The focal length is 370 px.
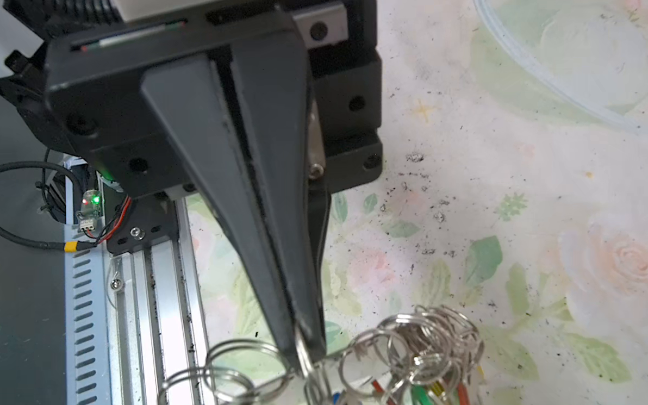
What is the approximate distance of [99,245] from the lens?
1.297ft

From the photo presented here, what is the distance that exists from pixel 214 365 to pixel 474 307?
0.234m

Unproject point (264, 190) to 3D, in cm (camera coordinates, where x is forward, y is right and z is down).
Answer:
(9.7, -1.5, -0.2)

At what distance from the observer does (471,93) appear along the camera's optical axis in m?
0.417

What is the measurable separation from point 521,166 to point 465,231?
0.303ft

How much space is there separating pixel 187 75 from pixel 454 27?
44.6 cm

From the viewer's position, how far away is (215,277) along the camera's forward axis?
356 millimetres

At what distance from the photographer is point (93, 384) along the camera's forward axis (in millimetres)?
325

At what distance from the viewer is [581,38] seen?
17.03 inches

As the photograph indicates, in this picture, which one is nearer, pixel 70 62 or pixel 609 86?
pixel 70 62

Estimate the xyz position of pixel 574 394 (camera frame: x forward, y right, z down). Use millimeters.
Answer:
(254, 198, 141)

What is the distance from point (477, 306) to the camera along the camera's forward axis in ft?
0.986

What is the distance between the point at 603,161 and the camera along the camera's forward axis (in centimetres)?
35.1

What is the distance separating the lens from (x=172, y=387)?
31.2cm

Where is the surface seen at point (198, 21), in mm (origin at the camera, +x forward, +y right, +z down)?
(119, -36, -48)

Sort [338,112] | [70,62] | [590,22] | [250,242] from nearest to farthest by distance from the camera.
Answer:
1. [250,242]
2. [70,62]
3. [338,112]
4. [590,22]

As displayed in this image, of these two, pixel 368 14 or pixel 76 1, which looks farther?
pixel 76 1

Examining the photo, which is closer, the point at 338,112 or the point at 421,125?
the point at 338,112

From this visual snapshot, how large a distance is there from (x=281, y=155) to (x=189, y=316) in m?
0.298

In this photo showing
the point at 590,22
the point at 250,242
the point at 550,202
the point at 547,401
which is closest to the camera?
the point at 250,242

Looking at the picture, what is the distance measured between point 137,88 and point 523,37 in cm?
46.6

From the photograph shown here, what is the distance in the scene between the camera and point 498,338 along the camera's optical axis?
0.285 m

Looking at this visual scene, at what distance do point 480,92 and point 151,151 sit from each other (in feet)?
1.246
